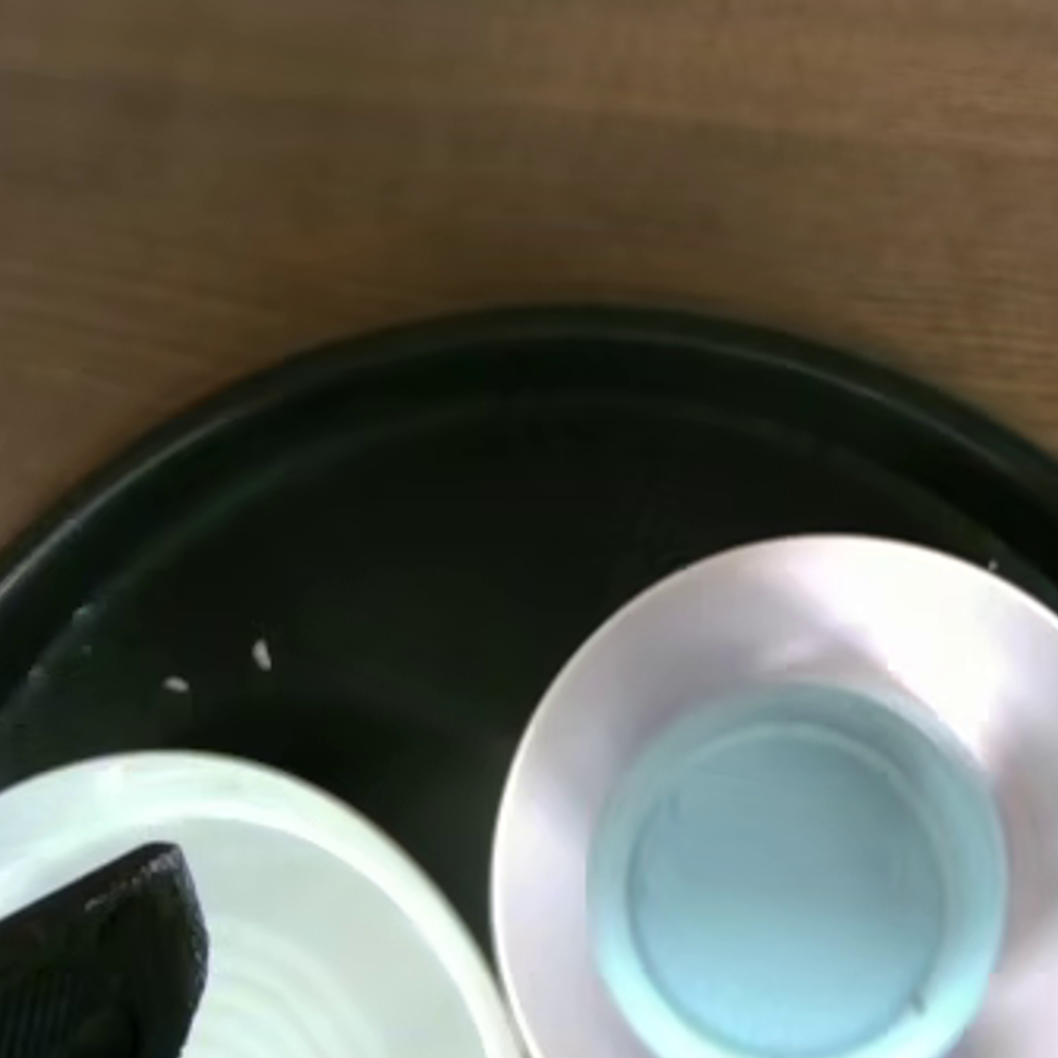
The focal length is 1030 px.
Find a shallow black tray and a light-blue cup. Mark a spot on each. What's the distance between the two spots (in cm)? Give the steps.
Shallow black tray: pixel (395, 514), depth ≈ 25.9 cm
Light-blue cup: pixel (795, 851), depth ≈ 20.9 cm
Offset in the image plane ≈ 11.8 cm
Depth offset = 25.9 − 20.9 = 5.0 cm
Straight-line distance = √(offset in the image plane² + depth offset²) = √(11.8² + 5.0²) = 12.8 cm
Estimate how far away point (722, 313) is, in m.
0.26
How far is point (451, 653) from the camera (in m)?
0.25
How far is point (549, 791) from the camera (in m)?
0.20
